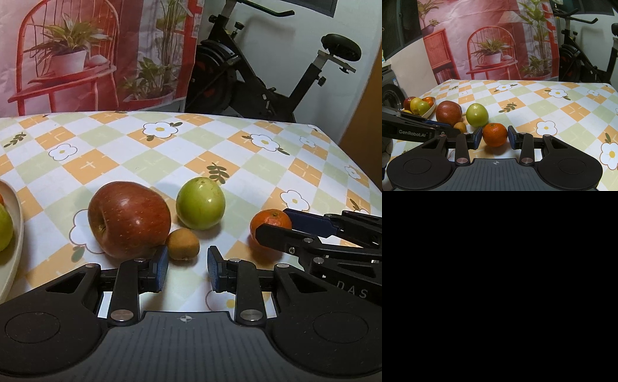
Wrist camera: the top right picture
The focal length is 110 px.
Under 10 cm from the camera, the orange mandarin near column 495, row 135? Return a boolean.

False

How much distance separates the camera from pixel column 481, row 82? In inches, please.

18.4 in.

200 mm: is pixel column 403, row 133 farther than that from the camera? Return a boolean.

False

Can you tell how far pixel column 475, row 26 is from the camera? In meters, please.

0.703 m.

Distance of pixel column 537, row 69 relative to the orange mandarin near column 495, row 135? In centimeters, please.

101.9 cm.

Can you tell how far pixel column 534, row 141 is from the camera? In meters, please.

0.085 m.

